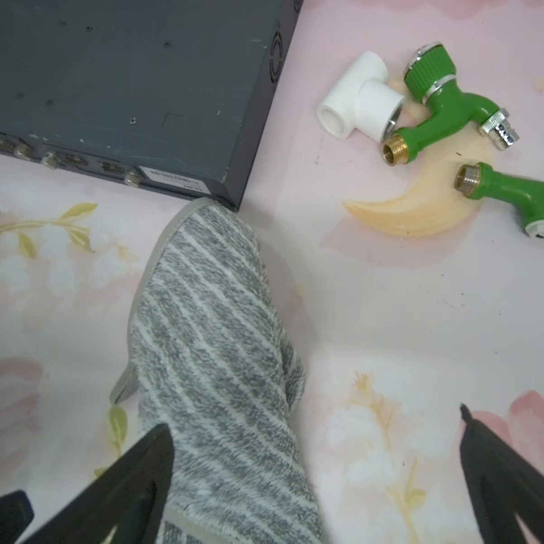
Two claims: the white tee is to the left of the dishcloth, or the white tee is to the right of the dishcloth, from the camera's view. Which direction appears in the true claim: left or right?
right

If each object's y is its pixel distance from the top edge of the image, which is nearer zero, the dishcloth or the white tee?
the white tee

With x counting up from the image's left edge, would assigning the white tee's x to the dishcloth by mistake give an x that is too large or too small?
too large

